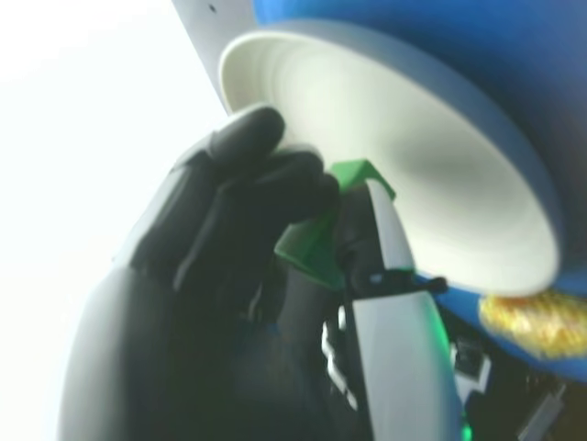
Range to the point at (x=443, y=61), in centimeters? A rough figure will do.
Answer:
approximately 12 cm
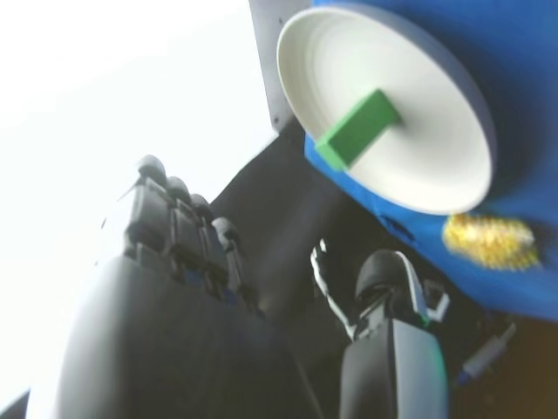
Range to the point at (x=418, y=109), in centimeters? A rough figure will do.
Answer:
approximately 22 cm
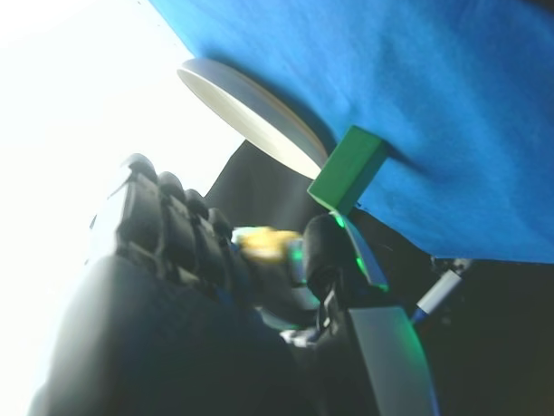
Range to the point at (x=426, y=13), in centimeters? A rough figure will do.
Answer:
approximately 10 cm
